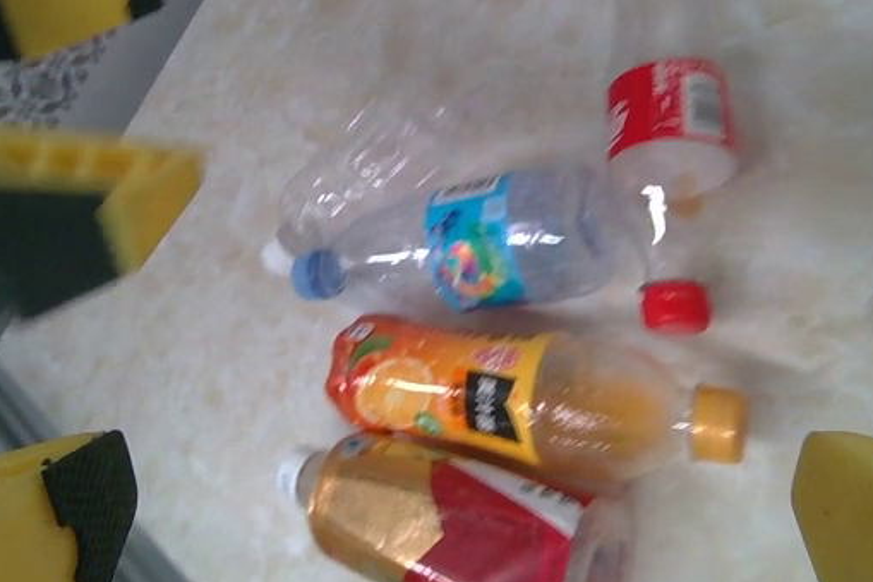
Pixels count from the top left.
With x increasing toward the image's left edge, which of the bottle at [462, 534] or the small white cap at [297, 457] has the larger x? the small white cap
If the small white cap at [297, 457] were pushed toward the right edge of the photo, would it get horizontally farther from the bottle at [462, 534]? no
